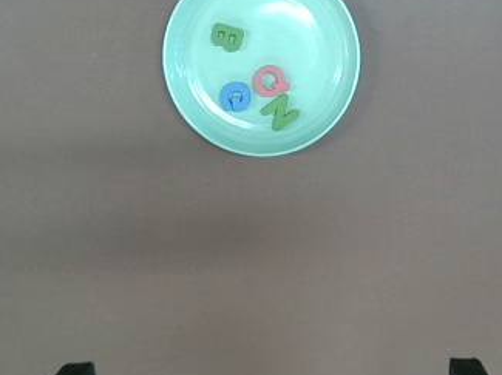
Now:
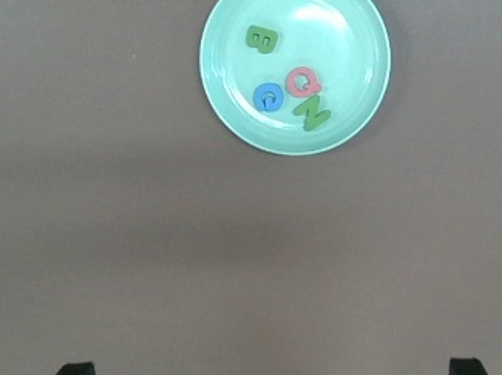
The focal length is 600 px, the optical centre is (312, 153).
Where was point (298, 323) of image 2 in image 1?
[270, 327]
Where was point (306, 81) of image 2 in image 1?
[274, 79]
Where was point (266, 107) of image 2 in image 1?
[233, 107]
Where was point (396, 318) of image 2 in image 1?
[369, 320]
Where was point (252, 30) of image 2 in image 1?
[217, 27]
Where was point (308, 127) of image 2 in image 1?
[276, 127]
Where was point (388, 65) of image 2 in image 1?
[357, 63]
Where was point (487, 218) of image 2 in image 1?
[459, 217]
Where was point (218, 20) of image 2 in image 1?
[182, 18]
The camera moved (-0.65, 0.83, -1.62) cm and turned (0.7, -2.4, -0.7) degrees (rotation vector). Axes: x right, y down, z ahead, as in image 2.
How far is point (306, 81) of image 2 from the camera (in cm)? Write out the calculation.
Match in image 1: (274, 79)
Lens distortion: small
With the camera's turn undone = (274, 79) rotated by (-0.7, 2.4, 0.7) degrees = (300, 86)
Parallax in x = 300 - 306 = -6 px, too small to triangulate
Depth by eye: about 64.0 cm
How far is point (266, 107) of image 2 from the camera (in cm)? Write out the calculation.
Match in image 1: (233, 107)
Lens distortion: small
With the camera's turn undone = (233, 107) rotated by (-0.7, 2.4, 0.7) degrees = (259, 114)
Parallax in x = 259 - 266 = -7 px, too small to triangulate
Depth by eye: about 64.7 cm
